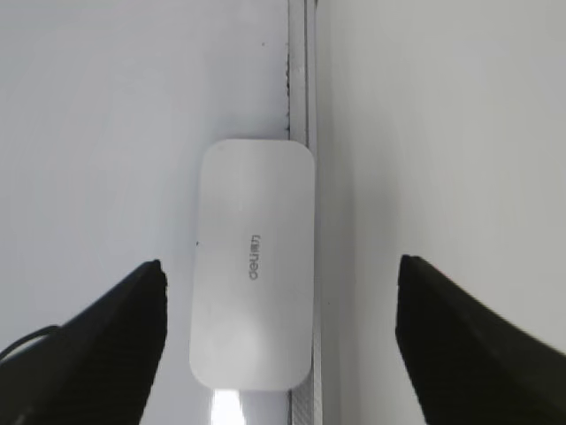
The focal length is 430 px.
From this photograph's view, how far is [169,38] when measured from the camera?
28.6 centimetres

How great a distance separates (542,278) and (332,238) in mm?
133

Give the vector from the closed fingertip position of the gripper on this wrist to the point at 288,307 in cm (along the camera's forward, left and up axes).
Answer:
(12.2, -0.3, -3.7)

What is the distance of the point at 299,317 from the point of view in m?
0.24

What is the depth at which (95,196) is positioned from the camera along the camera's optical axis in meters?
0.27

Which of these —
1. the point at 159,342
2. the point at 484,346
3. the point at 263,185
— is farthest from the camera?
the point at 263,185

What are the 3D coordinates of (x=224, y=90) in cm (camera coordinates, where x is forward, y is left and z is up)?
(28.1, 3.9, 6.8)

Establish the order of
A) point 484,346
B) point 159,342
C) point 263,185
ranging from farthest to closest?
point 263,185
point 159,342
point 484,346

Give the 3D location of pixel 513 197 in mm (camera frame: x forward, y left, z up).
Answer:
(283, -148, 0)

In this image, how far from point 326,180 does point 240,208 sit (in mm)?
62

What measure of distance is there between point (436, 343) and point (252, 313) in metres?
0.16

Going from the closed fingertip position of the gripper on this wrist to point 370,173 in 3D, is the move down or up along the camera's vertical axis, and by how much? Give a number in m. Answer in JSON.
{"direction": "up", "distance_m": 0.041}

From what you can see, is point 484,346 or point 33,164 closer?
point 484,346

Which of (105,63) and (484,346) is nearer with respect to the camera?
(484,346)

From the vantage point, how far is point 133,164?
10.63 inches

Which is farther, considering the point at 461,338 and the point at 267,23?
the point at 267,23

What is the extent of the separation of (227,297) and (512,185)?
195 mm

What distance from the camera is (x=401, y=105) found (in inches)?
11.46

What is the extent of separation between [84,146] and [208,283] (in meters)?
0.12

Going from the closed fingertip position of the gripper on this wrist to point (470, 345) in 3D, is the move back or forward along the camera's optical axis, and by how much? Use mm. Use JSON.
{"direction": "back", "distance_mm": 40}

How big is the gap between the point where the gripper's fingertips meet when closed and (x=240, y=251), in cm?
12.9

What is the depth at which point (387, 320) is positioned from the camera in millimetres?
267

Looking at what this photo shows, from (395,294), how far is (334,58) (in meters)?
0.16

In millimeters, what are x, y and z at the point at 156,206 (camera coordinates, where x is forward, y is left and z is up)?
(266, 79, -6)

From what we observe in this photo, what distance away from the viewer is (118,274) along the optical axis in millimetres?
258

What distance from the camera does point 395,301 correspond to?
0.27 m

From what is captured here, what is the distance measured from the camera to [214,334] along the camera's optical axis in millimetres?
238
